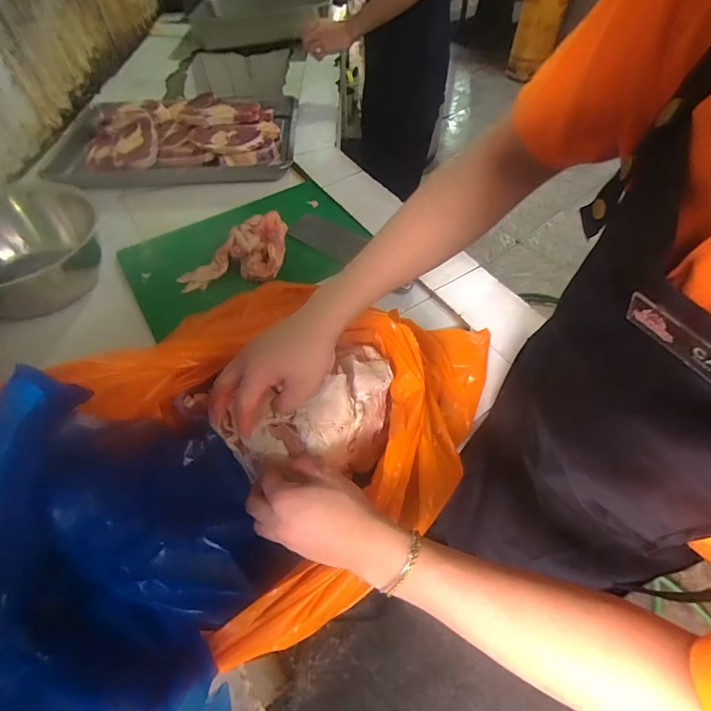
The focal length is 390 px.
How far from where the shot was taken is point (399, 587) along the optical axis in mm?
310

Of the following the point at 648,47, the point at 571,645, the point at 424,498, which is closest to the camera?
the point at 648,47

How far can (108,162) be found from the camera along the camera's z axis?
3.145ft

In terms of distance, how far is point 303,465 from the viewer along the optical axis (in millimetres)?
384

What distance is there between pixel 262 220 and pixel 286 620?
0.675 meters

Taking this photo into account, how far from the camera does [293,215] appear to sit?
863 millimetres

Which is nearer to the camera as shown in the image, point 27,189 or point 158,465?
point 158,465

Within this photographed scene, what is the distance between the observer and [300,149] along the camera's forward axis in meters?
1.010

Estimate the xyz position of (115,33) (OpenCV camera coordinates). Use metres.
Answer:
(-0.959, -1.289, 1.550)

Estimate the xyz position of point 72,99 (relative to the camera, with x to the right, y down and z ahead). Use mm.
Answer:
(-903, -817, 1236)

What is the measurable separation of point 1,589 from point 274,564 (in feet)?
0.765

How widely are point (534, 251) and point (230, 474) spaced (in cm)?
195.8

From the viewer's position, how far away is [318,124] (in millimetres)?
1091

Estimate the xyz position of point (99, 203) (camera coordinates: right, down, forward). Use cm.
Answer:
(-61.6, -36.7, 93.3)

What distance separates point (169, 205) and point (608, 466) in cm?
105.2

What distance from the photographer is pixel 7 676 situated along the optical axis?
28.2 cm

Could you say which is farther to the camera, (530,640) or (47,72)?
(47,72)

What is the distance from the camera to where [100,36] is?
1.454m

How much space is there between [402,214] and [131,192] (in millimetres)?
901

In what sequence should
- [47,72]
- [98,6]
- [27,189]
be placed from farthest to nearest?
[98,6], [47,72], [27,189]

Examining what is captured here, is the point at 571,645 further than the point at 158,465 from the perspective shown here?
No

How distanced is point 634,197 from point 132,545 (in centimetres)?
51.6

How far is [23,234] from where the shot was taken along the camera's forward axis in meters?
0.786
